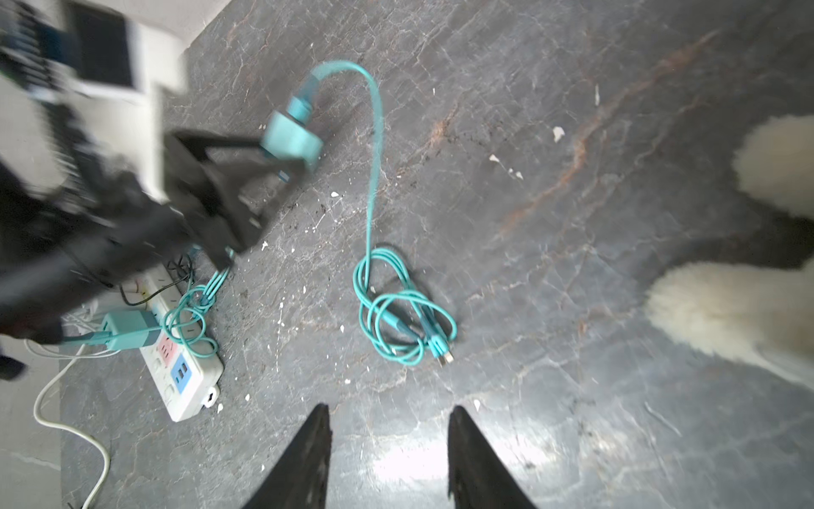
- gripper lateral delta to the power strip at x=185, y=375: left: 24.0 cm
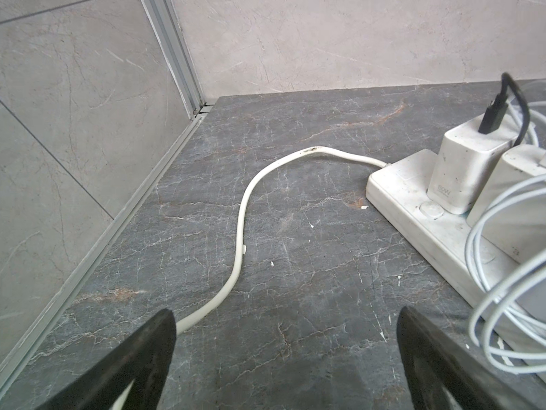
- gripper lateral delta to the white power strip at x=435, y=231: right: 12.0 cm
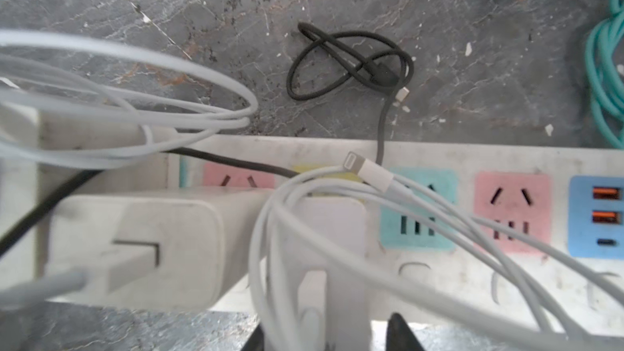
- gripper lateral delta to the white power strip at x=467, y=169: right: 6.2 cm
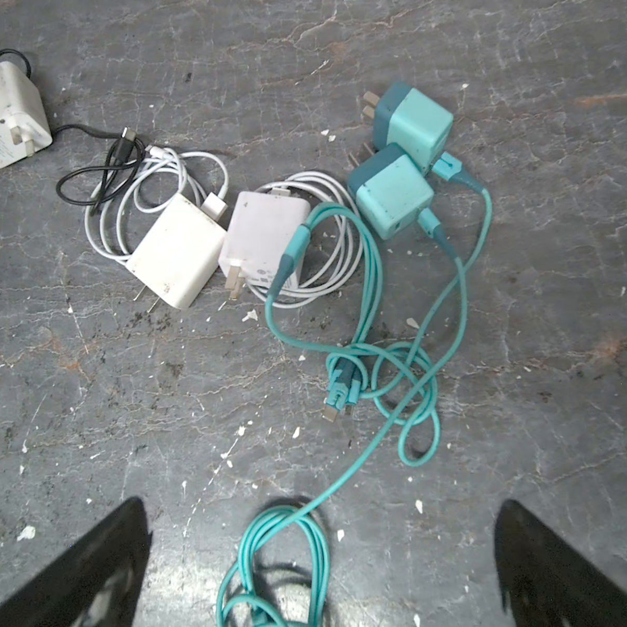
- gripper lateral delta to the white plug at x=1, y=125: left: 23.9 cm
